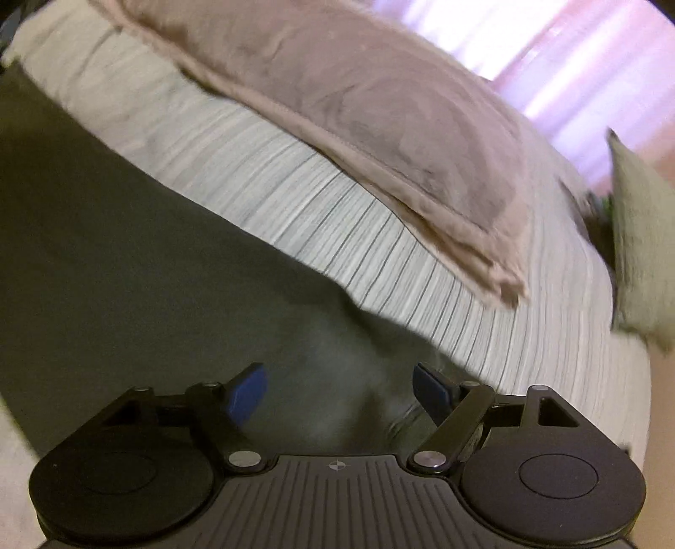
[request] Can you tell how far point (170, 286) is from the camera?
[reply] About 20.5 centimetres.
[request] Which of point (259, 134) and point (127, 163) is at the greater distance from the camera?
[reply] The more distant is point (259, 134).
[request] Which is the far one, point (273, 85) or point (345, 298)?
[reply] The more distant is point (273, 85).
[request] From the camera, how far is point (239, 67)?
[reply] Maybe 29.4 centimetres.
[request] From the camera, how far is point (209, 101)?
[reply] 28.9 centimetres, roughly.
